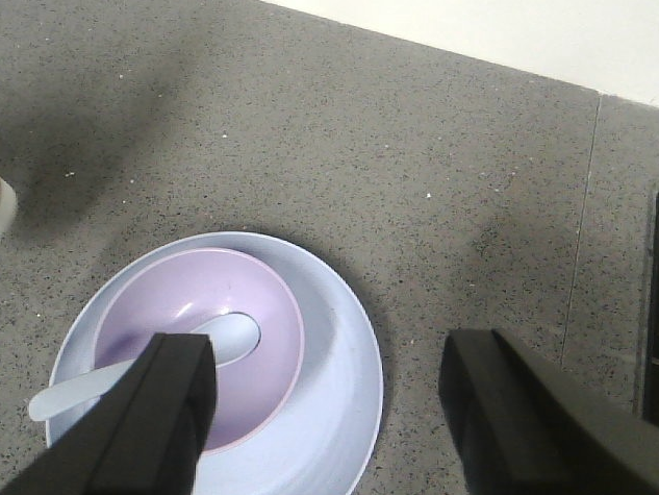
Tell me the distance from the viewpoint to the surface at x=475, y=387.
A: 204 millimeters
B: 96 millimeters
B
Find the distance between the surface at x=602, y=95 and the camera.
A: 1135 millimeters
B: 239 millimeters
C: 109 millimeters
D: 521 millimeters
D
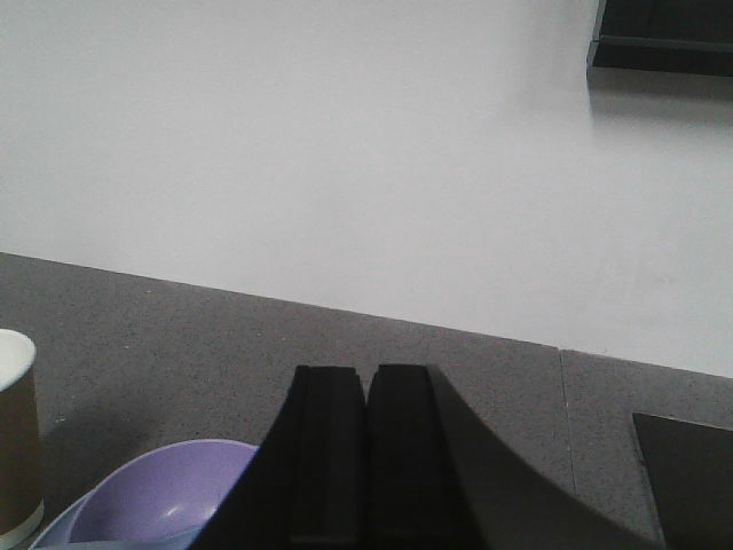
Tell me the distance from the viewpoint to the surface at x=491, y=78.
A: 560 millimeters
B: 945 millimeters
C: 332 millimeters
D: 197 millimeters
A
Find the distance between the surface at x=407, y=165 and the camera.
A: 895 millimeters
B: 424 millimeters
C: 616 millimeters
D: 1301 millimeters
C
